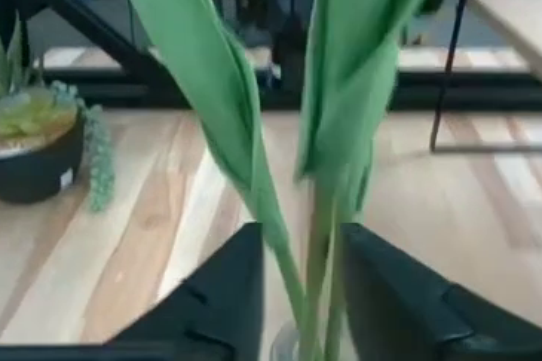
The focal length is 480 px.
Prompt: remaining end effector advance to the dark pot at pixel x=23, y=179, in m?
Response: Around 0.240 meters

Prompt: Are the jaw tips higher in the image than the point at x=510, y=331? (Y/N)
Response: Y

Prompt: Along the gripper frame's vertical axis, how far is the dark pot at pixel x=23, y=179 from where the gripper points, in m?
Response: Down by 0.082 meters

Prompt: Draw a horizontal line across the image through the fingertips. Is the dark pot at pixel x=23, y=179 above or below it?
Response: Above

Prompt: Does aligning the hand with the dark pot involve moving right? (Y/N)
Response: N

